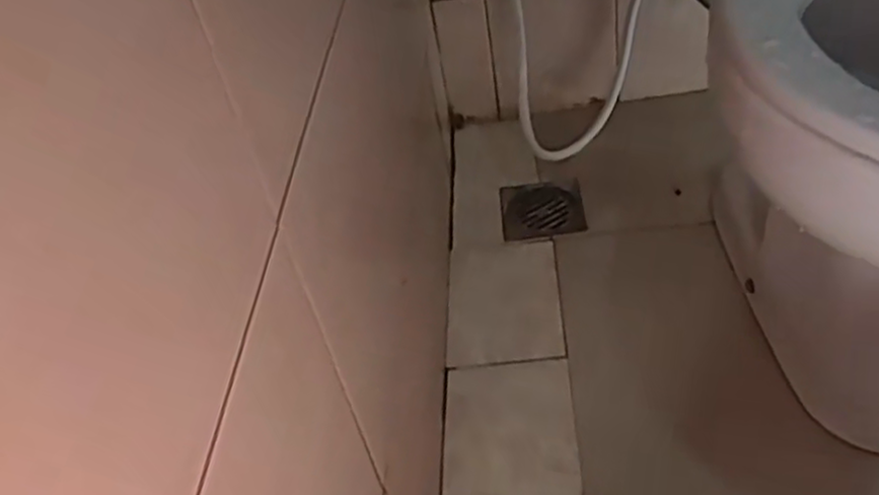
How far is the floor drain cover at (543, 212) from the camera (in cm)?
110.7
